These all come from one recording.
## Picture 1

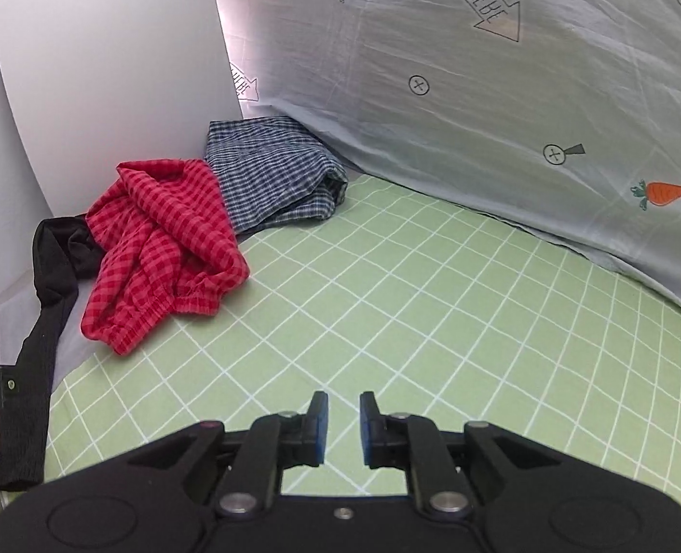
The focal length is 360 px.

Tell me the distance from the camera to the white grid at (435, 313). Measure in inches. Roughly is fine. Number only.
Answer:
13
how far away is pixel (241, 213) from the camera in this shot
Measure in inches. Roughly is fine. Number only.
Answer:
18
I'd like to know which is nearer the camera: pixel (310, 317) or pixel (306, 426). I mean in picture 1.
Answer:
pixel (306, 426)
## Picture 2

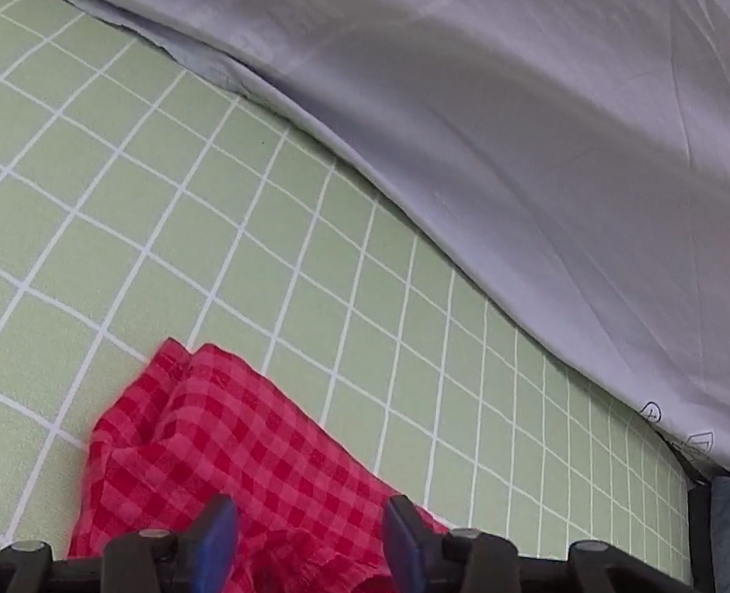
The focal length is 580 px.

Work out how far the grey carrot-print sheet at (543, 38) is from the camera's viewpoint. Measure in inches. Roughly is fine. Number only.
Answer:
13
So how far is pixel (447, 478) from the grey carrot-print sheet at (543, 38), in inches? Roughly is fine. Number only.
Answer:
11
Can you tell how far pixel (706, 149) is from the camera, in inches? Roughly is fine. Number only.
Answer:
14
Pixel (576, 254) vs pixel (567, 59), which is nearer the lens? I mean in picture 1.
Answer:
pixel (567, 59)
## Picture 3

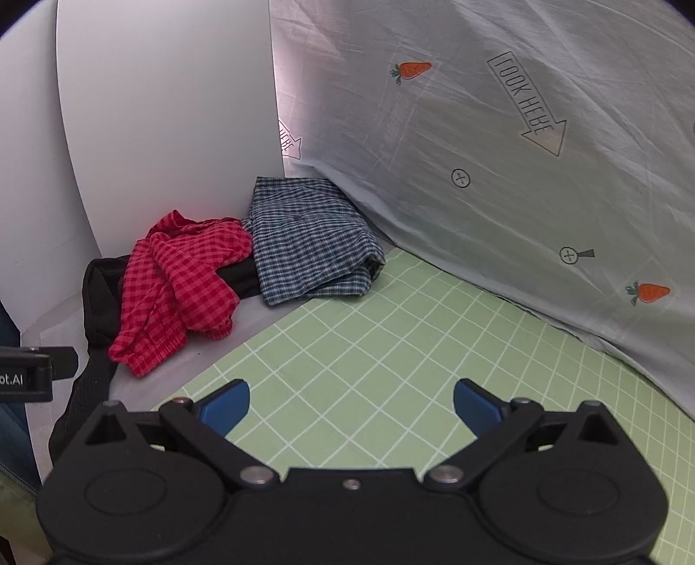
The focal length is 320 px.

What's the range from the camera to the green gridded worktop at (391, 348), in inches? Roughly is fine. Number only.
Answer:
16
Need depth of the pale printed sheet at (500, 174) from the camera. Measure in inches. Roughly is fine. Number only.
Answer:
15
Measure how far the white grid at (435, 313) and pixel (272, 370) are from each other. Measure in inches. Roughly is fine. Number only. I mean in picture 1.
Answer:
6
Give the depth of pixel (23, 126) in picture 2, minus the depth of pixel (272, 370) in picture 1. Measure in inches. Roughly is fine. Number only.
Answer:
-3
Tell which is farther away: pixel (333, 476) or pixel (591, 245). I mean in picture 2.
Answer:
pixel (591, 245)
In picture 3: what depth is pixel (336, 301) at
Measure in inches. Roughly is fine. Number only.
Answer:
18
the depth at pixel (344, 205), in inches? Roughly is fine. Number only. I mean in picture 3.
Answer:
22
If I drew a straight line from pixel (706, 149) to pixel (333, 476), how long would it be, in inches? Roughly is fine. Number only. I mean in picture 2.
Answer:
13
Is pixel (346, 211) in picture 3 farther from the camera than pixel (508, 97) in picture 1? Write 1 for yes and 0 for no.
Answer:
1
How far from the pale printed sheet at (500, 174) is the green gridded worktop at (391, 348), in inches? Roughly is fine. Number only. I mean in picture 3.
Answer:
11
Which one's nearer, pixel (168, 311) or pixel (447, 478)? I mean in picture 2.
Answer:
pixel (168, 311)
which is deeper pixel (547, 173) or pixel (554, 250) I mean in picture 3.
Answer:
pixel (554, 250)
